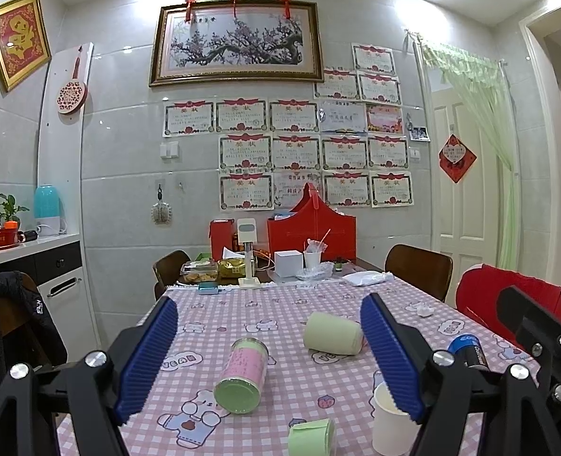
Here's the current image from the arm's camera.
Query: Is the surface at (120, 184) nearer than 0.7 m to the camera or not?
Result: no
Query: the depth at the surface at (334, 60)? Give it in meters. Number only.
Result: 1.45
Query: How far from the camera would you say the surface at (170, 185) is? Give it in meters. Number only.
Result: 1.42
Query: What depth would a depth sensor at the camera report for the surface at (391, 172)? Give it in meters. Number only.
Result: 1.55
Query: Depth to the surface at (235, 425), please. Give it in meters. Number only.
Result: 0.33
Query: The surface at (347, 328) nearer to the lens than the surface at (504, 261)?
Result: yes
